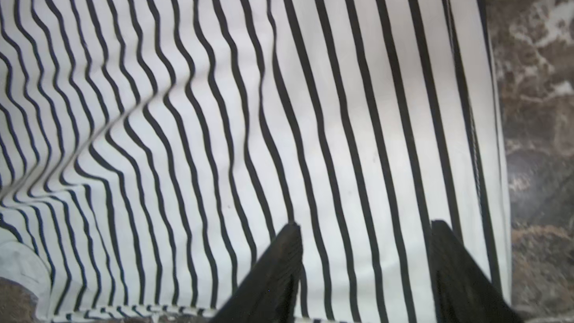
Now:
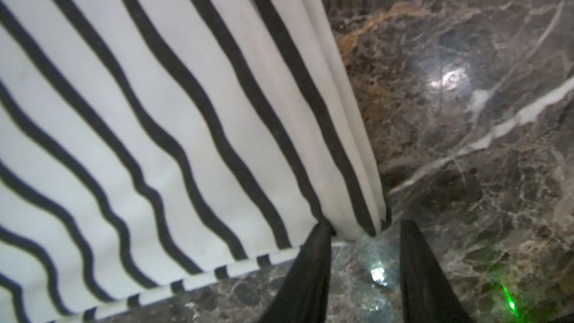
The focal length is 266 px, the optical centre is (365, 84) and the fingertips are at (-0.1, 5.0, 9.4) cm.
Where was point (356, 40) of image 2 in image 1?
[521, 235]
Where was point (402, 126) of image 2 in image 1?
[533, 288]
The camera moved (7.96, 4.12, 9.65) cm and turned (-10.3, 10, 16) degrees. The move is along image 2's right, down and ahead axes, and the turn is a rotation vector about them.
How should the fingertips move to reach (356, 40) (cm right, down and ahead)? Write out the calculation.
Match in image 1: (521, 235)
Lens distortion: small
With the camera's turn undone = (521, 235) rotated by (10.3, -10, -16) degrees = (480, 133)
Shift in x = 480 − 356 = 124 px
Pixels from centre = 480 − 365 = 115 px
Depth = (focal length × move right − pixels from centre × move ahead) ÷ shift = (266 × 7.96 − 115 × 9.65) ÷ 124 = (2117.36 − 1109.75) ÷ 124 = 1007.61 ÷ 124 = 8.1 cm
Right of the camera = (x − centre x) × depth ÷ focal length = (356 − 365) × 8.1 ÷ 266 = -0.3 cm
Down from the camera = (y − centre y) × depth ÷ focal length = (40 − 84) × 8.1 ÷ 266 = -1.3 cm
From the fingertips = (right, down, depth) − fingertips = (-0.3, -1.3, 8.1) − (-0.1, 5.0, 9.4) = (-0.2, -6.3, -1.3) cm
Is that point where the fingertips would close? no
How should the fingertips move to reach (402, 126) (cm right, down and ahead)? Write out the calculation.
Match in image 1: (533, 288)
Lens distortion: small
With the camera's turn undone = (533, 288) rotated by (10.3, -10, -16) degrees = (496, 170)
Shift in x = 496 − 402 = 94 px
Pixels from centre = 496 − 365 = 131 px
Depth = (focal length × move right − pixels from centre × move ahead) ÷ shift = (266 × 7.96 − 131 × 9.65) ÷ 94 = (2117.36 − 1264.15) ÷ 94 = 853.21 ÷ 94 = 9.1 cm
Right of the camera = (x − centre x) × depth ÷ focal length = (402 − 365) × 9.1 ÷ 266 = 1.3 cm
Down from the camera = (y − centre y) × depth ÷ focal length = (126 − 84) × 9.1 ÷ 266 = 1.4 cm
From the fingertips = (right, down, depth) − fingertips = (1.3, 1.4, 9.1) − (-0.1, 5.0, 9.4) = (1.4, -3.6, -0.3) cm
Is that point where the fingertips would close? no
